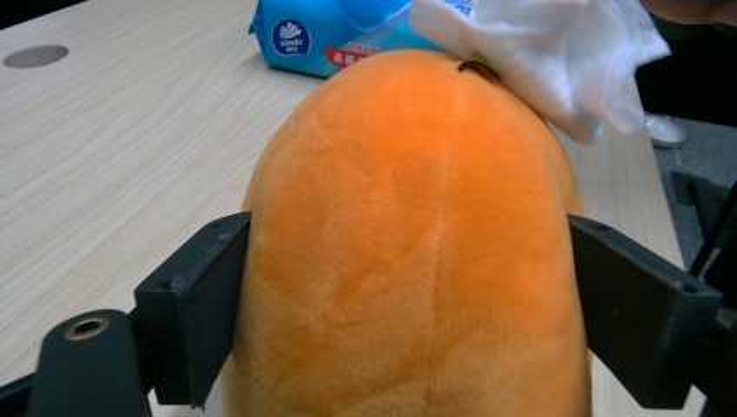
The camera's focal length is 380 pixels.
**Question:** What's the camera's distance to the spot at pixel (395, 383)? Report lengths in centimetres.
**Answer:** approx. 6.1cm

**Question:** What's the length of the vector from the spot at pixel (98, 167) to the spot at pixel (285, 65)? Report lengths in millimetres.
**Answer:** approx. 162mm

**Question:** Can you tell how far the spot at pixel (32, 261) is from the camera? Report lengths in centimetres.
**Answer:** approx. 18.6cm

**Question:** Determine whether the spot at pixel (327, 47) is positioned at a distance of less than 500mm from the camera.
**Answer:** yes

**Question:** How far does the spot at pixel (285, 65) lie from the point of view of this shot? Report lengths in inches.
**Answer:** approx. 12.6in

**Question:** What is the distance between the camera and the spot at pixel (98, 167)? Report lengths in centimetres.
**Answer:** approx. 23.7cm

